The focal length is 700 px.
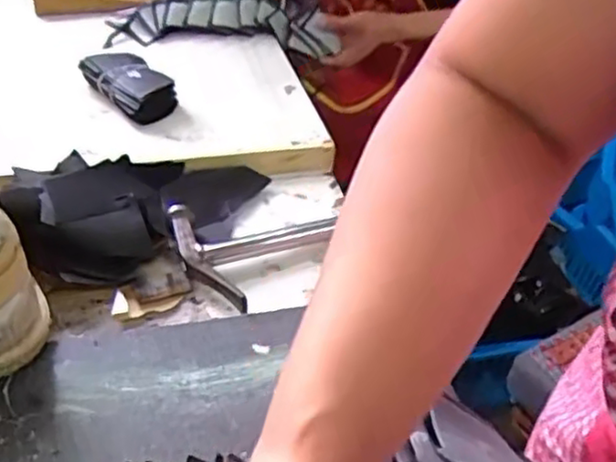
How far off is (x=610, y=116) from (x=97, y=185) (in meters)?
0.52

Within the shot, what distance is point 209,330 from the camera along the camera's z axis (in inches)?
23.20

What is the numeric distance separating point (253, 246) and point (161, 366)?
0.17m

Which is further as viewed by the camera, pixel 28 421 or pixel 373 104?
pixel 373 104

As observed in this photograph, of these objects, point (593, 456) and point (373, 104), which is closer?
point (593, 456)

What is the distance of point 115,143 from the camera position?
82.3cm

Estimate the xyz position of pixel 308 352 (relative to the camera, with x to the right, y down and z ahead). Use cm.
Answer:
(0.0, 4.7, 26.8)

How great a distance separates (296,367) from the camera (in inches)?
10.52

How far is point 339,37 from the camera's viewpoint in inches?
45.86

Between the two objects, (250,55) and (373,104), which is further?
(373,104)

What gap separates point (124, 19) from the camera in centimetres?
119.2

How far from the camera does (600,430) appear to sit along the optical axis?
15.43 inches

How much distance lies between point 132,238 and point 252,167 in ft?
0.66

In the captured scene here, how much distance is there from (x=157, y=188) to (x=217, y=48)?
16.45 inches

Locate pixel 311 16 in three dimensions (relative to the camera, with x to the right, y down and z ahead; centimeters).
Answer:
(0.3, -33.7, 112.5)

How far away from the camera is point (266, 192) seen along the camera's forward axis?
0.79 m

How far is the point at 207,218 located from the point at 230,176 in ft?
0.24

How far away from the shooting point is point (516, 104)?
316 mm

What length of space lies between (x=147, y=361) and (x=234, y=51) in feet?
2.17

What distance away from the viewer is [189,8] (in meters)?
1.15

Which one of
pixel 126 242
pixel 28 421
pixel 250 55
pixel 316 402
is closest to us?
pixel 316 402

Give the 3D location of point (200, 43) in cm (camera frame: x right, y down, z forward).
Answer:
(-17.2, -29.8, 111.7)

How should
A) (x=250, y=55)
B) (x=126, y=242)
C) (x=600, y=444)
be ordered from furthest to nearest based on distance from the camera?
(x=250, y=55) > (x=126, y=242) > (x=600, y=444)
